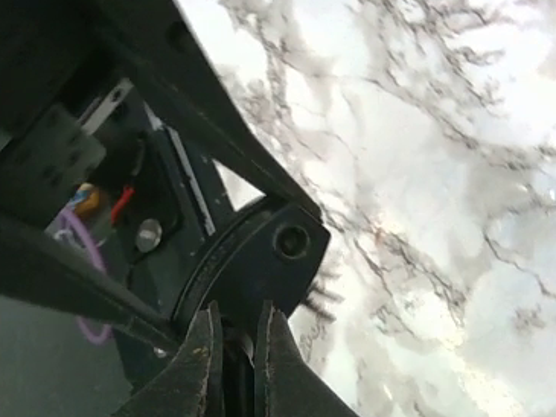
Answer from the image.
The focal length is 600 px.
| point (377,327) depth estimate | 37.1 cm. |
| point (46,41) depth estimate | 16.4 cm. |
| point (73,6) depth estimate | 16.4 cm. |
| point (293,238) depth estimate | 17.9 cm. |
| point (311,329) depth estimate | 40.0 cm. |
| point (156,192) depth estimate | 53.2 cm. |
